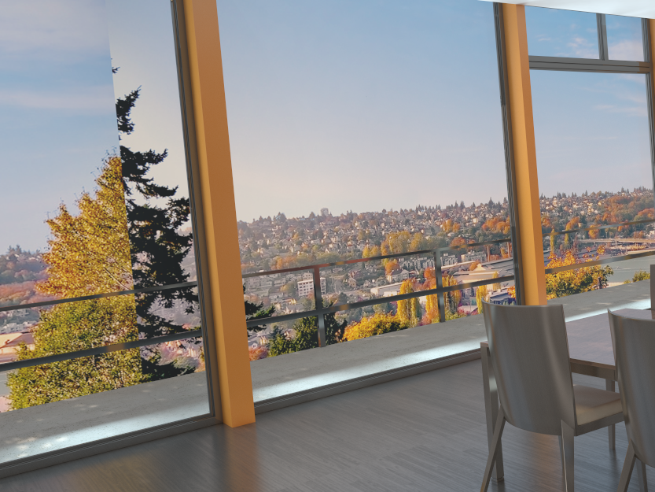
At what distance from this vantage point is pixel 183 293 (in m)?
4.88

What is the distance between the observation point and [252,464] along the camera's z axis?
13.5 ft

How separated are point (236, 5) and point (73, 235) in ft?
6.69

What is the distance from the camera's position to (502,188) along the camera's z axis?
6.45 metres

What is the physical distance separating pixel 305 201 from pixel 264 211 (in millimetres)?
360

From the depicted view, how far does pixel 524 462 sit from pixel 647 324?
159cm

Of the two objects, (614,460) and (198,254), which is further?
(198,254)

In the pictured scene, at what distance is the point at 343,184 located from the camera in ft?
18.2

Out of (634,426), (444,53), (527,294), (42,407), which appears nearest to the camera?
(634,426)

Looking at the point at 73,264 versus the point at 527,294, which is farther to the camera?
the point at 527,294

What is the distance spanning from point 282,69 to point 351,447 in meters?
2.80

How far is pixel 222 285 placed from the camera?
482cm

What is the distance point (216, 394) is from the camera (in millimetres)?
4974

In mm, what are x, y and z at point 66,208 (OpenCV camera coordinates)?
(-1676, -243, 4480)

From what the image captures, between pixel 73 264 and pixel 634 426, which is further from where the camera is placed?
pixel 73 264

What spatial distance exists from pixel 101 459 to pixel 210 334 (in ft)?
3.51

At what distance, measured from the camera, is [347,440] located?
4384mm

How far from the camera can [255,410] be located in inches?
202

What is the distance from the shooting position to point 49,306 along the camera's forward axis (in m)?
4.43

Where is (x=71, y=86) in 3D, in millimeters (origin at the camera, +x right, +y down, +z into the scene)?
(-1654, -1030, 4490)

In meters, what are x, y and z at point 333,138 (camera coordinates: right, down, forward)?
(0.05, -0.85, 5.51)

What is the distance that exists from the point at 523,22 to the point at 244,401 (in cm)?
416

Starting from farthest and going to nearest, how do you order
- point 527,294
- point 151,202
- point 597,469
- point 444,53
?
point 527,294
point 444,53
point 151,202
point 597,469
